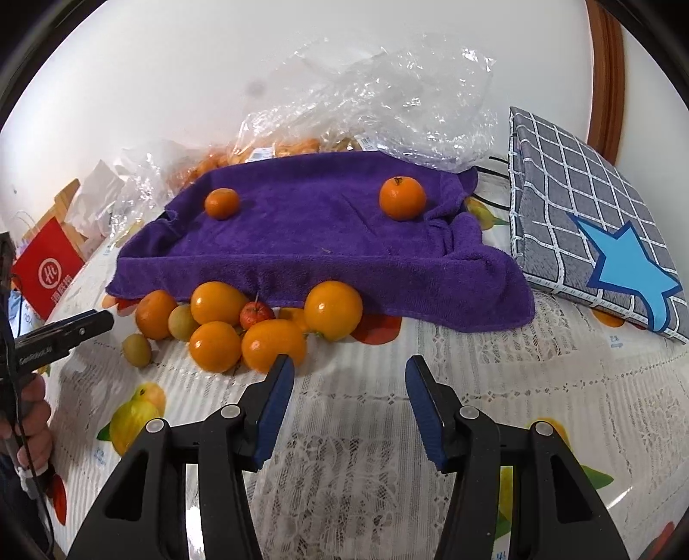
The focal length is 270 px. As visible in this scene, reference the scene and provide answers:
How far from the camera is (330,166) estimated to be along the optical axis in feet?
0.99

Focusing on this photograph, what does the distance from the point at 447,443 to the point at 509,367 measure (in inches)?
3.60

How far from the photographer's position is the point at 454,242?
185 mm

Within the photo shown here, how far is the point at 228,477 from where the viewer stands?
0.05 m

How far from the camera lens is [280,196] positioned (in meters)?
0.30

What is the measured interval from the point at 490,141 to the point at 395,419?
11.62 inches

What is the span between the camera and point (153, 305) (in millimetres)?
159

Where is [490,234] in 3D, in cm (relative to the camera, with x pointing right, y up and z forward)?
(13.2, 5.6, 22.0)

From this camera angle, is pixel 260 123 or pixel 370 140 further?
pixel 260 123

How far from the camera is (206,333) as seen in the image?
0.456ft

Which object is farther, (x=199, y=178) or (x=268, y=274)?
(x=199, y=178)

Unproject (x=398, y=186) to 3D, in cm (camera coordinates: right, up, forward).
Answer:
(4.2, 9.2, 21.3)

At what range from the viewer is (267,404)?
80 millimetres

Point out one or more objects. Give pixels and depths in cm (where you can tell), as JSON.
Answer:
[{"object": "small red fruit", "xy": [255, 315], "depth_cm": 15.7}, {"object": "purple towel", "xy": [327, 246], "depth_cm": 21.6}, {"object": "blue star", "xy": [594, 232]}, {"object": "red bag", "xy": [50, 267]}]

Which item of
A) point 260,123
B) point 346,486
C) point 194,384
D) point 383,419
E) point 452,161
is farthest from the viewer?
point 260,123

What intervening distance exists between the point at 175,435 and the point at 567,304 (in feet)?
0.79

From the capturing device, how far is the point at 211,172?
0.33 metres

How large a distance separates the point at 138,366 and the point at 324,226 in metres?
0.20
